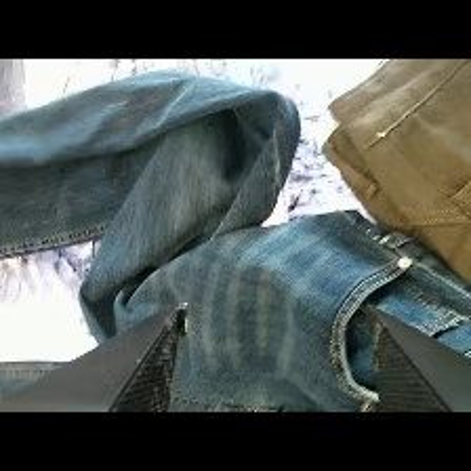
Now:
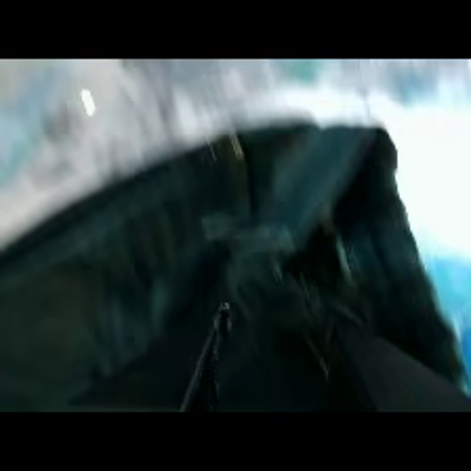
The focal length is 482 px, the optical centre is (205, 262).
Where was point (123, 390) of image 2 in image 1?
on the gripper
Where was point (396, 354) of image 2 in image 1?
on the gripper
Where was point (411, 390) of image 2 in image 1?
on the gripper
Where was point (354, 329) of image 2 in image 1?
on the gripper
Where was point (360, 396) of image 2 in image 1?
on the gripper
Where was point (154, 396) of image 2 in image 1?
on the gripper
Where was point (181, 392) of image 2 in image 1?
on the gripper
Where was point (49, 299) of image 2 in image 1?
out of view
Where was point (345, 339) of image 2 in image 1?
on the gripper
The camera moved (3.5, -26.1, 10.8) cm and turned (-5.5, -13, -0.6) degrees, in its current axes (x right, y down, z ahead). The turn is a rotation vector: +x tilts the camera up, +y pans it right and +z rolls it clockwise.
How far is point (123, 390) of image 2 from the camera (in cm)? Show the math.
Match in image 1: it moves with the camera, so can't triangulate
Estimated depth ≈ 10.6 cm
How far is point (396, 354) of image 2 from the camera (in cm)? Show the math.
Match in image 1: it moves with the camera, so can't triangulate
Estimated depth ≈ 12.4 cm
